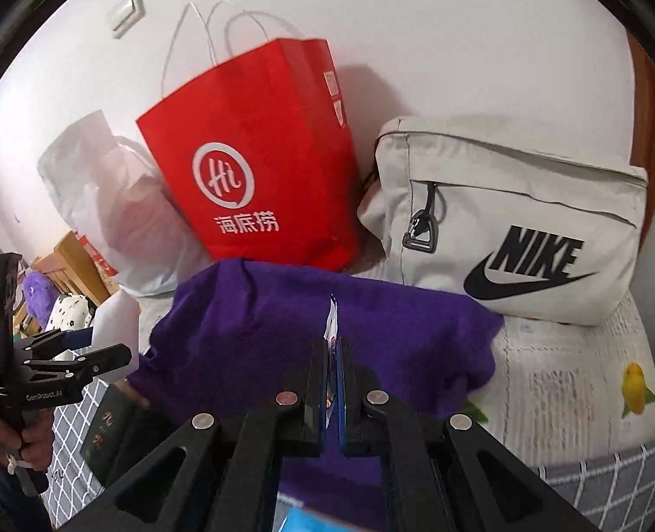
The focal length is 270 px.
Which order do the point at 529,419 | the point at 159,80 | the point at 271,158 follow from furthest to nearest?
the point at 159,80
the point at 271,158
the point at 529,419

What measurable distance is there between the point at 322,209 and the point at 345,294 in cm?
9.2

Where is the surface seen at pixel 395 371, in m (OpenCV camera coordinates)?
(0.060, 0.093, 0.218)

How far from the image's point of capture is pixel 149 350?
0.264 metres

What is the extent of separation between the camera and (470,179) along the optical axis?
0.195 metres

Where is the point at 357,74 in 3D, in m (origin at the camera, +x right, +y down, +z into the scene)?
(0.036, -0.240, 0.270)

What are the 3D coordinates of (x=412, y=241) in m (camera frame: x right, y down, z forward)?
(0.079, -0.023, 0.239)

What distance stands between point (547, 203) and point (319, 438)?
0.789 ft

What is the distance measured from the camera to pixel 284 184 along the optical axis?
0.840 ft

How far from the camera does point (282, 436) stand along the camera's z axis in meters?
0.064

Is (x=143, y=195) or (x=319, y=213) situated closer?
(x=319, y=213)

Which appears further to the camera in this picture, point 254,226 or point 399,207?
point 254,226

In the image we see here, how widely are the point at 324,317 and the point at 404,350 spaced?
9.6 centimetres

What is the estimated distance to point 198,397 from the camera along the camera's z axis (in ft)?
0.786

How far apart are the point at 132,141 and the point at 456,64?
0.565m

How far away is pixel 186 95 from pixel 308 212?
0.189m

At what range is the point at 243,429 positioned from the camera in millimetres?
61

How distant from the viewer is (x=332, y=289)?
11.31 inches

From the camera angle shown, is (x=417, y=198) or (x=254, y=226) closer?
(x=417, y=198)

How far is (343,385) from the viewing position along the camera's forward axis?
0.276 feet

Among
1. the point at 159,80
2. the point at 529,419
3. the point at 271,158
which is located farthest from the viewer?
the point at 159,80

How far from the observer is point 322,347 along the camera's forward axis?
4.30 inches

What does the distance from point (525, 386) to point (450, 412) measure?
0.290 feet
